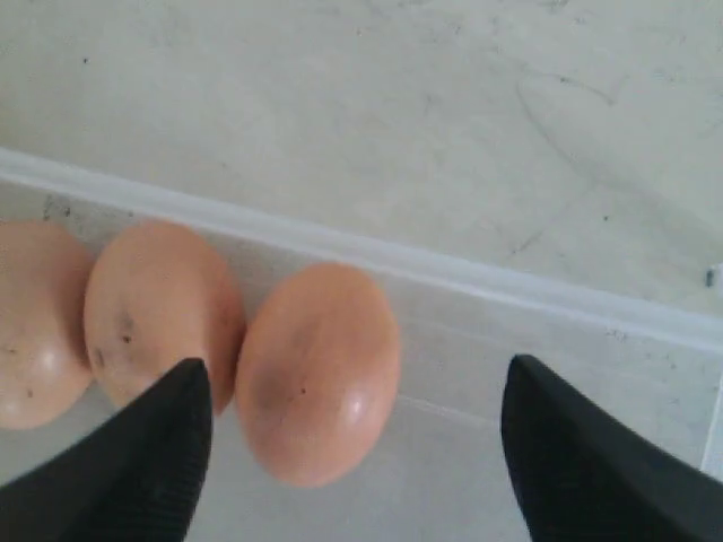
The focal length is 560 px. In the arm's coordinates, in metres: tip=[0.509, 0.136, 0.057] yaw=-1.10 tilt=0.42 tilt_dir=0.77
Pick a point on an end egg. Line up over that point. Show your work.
End egg: at (319, 374)
Going straight down, the gripper lands at: (360, 388)
Offset right in the image ≈ -0.010 m
Offset up in the image ≈ 0.003 m
Image right, in the arm's axes = (cos(yaw), sin(yaw)) = (cos(-1.10), sin(-1.10)) = (0.454, -0.891)
Image up, in the arm's axes = (-sin(yaw), cos(yaw)) = (0.891, 0.454)
Move = offset right · image right + offset up · image up = -0.010 · (0.454, -0.891) + 0.003 · (0.891, 0.454) = (-0.002, 0.010) m
New position = tip + move = (0.509, 0.136) + (-0.002, 0.010) = (0.507, 0.146) m
Distance to move = √((-0.002)² + 0.010²) = 0.010 m
Lined up before the move (within 0.02 m)? 0.010 < 0.02, so yes
